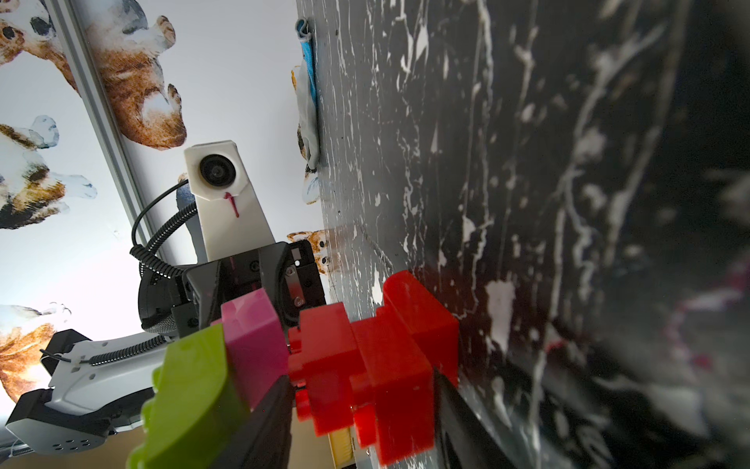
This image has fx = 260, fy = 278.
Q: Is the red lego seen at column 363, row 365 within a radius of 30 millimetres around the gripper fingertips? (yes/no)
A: Yes
